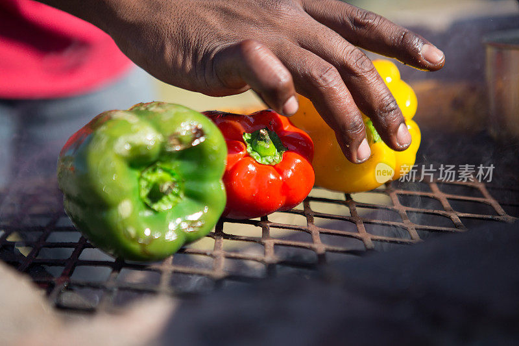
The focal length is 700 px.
1. Checking: how far is the yellow bell pepper @ x=381, y=152 from my camera right now?
A) 1083 mm
B) 435 mm
C) 686 mm
D) 1708 mm
B) 435 mm
2. Exceeds 100 mm in width: the red bell pepper @ x=263, y=163?
A) No
B) Yes
A) No
3. What would you say the width of the green bell pepper @ x=144, y=180 is?
A) 297 mm
B) 81 mm
C) 155 mm
D) 42 mm
B) 81 mm
4. Hey, how wide's the yellow bell pepper @ x=381, y=152?
A) 38 mm
B) 77 mm
B) 77 mm
5. I'm wondering whether the green pepper stem @ x=160, y=187 is less wide than 9 mm.
A) No
B) Yes
A) No
